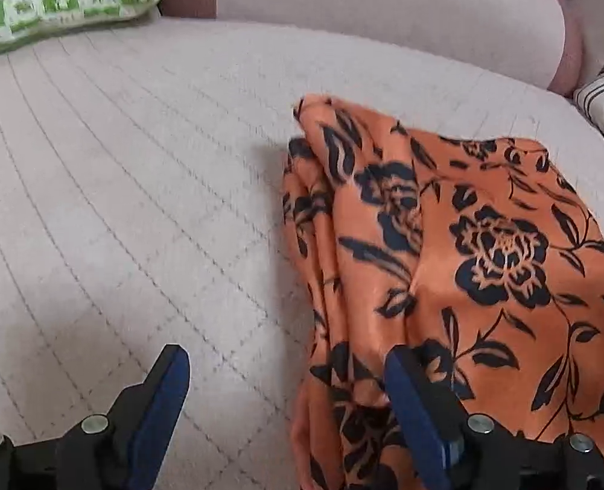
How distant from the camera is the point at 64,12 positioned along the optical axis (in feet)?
1.04

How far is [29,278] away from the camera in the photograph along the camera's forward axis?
0.15 m

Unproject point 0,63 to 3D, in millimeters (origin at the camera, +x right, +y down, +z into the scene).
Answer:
(-356, -221, 292)

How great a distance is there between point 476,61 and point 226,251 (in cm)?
63.1

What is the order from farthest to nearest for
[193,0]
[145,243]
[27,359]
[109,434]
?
[193,0] > [145,243] > [27,359] > [109,434]

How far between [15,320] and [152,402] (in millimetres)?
116

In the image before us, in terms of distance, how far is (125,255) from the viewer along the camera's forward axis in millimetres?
169

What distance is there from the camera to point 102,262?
0.539ft

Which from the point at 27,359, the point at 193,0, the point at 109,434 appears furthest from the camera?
the point at 193,0

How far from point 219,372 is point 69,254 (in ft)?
0.33

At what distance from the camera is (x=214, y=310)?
163 mm

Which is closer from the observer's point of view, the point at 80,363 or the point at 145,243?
the point at 80,363

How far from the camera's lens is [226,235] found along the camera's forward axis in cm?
19.2

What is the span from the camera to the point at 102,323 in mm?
145

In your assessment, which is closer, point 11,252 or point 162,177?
point 11,252

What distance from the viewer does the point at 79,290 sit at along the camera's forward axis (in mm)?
152

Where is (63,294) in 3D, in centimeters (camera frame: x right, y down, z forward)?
(-11.3, 2.3, 14.9)

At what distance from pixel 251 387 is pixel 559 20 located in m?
0.82

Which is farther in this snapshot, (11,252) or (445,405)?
(11,252)

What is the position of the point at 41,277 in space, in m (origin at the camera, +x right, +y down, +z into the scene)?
(-0.130, 0.016, 0.152)

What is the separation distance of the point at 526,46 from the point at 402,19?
0.867 feet

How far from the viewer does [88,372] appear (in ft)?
0.43

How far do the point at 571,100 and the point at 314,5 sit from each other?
59.7 cm
